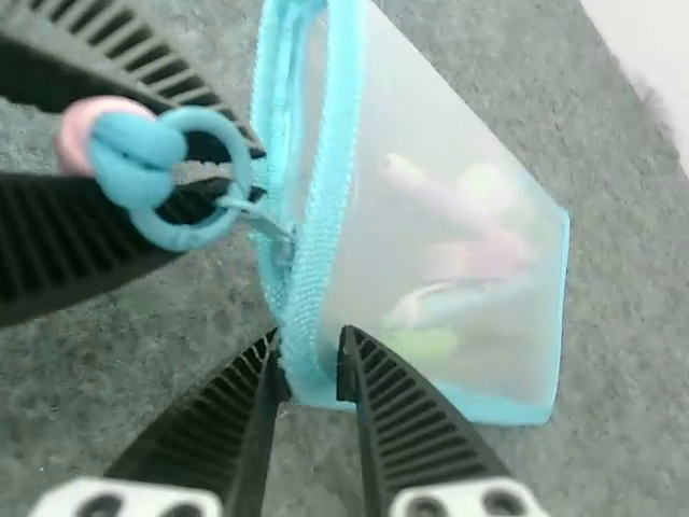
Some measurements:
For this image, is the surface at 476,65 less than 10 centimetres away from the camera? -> no
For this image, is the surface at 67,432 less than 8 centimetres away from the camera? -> no
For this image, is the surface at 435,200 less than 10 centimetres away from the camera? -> no
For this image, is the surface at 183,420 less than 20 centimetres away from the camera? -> yes
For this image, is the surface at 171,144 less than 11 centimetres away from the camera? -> yes
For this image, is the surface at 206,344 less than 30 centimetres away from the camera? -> yes
